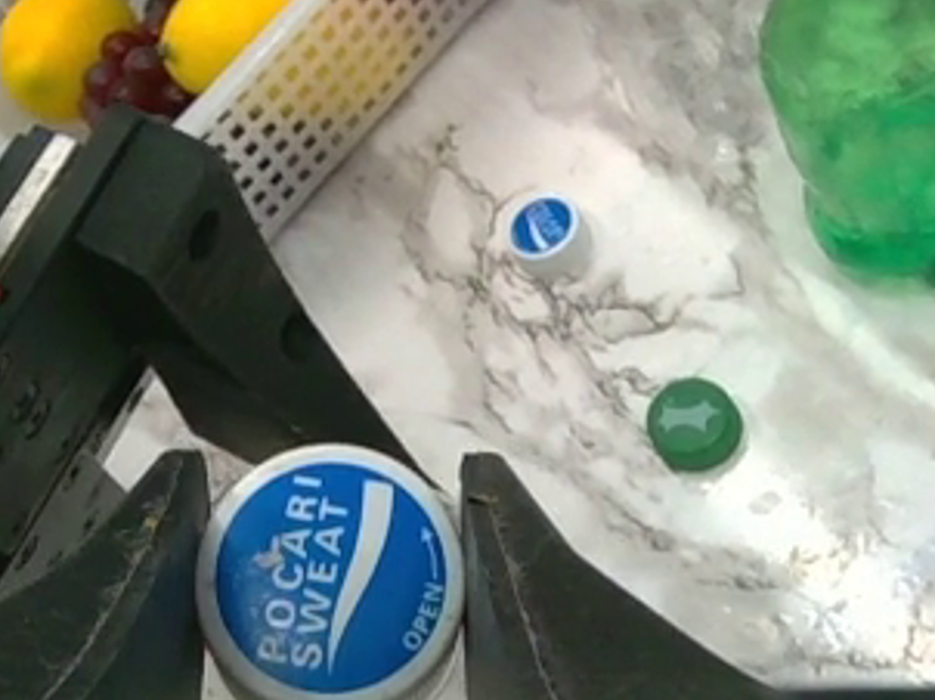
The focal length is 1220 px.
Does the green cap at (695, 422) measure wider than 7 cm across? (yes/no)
No

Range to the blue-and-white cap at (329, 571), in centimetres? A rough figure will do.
Depth: 12 cm.

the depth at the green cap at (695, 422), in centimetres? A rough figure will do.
Close to 40 cm.

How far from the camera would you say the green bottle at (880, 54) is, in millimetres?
That's 309 mm.

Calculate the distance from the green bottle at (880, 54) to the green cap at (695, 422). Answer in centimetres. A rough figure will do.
It's about 14 cm.

